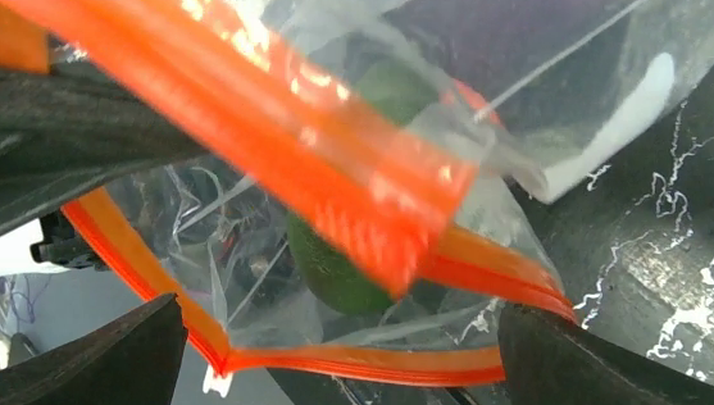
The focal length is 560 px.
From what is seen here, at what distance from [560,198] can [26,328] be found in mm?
763

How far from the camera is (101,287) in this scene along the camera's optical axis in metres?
0.621

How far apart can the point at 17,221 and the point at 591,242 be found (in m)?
0.261

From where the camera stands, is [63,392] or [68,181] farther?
[68,181]

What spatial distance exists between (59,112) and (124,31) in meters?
0.031

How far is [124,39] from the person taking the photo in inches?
2.76

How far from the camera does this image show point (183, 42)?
0.070 metres

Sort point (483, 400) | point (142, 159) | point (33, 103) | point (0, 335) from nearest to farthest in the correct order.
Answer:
point (33, 103) → point (142, 159) → point (483, 400) → point (0, 335)

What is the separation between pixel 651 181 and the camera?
27.1 cm

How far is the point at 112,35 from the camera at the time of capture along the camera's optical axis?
7.0 cm

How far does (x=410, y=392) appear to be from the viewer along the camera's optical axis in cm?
37.1

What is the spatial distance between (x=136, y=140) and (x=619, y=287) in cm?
25.8

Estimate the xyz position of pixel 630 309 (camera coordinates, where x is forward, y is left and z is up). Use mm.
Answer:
(281, -139, -55)

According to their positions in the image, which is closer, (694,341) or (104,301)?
(694,341)

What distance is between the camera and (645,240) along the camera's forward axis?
0.275m

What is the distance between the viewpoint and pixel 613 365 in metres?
0.092

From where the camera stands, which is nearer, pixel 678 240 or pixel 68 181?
pixel 68 181

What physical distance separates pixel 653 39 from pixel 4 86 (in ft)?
0.881

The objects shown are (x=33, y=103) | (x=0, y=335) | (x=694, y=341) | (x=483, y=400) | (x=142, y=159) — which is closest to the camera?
(x=33, y=103)

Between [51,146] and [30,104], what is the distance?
15 millimetres

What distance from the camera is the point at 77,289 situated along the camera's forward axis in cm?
65.6

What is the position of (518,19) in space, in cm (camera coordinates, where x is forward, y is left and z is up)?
(28.6, -8.1, 9.2)

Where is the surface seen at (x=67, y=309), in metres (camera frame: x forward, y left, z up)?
(0.681, 0.364, -0.135)
